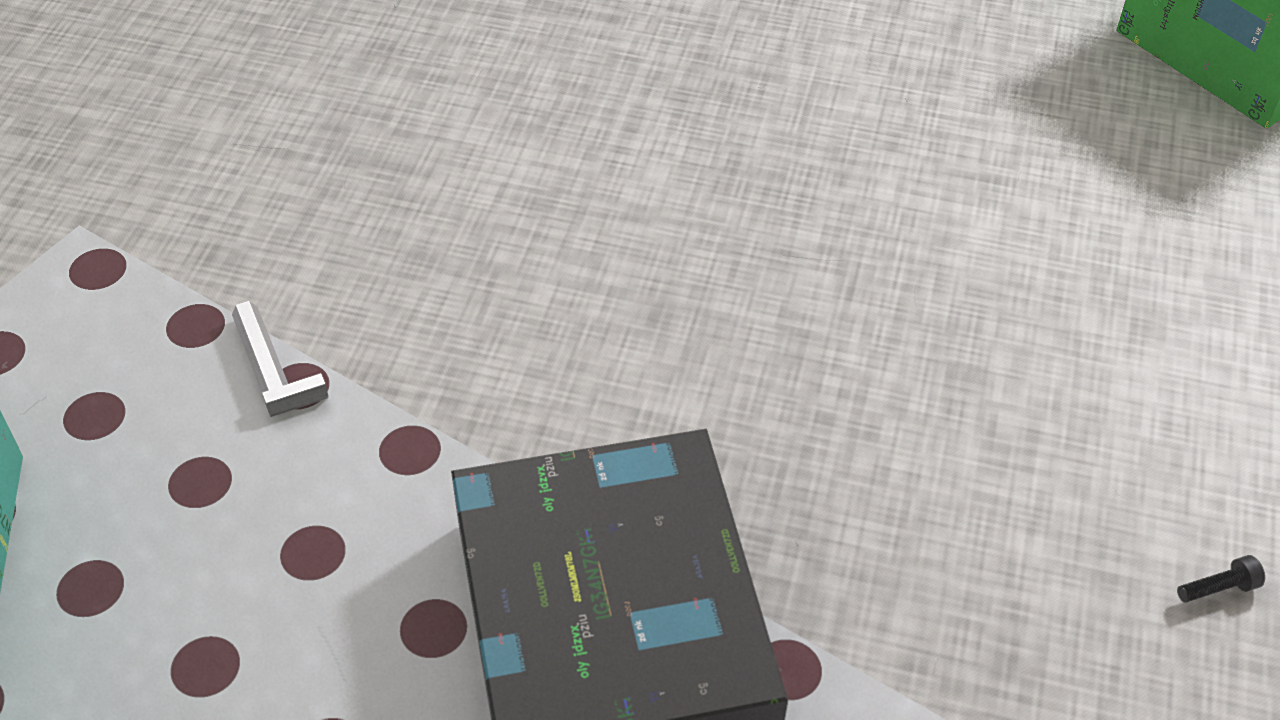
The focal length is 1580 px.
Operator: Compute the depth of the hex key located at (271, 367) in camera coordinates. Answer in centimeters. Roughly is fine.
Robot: approximately 48 cm
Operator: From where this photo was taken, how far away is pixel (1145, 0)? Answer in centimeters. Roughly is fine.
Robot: approximately 58 cm
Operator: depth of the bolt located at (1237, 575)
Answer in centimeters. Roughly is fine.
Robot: approximately 44 cm
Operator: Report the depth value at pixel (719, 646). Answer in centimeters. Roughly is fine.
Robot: approximately 40 cm
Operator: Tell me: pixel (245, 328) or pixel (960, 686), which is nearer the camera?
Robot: pixel (960, 686)
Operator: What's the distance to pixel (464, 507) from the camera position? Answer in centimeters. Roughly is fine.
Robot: approximately 43 cm
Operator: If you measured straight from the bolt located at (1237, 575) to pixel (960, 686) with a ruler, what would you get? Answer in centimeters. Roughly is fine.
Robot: approximately 9 cm
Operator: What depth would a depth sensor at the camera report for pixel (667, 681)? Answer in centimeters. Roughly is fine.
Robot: approximately 39 cm
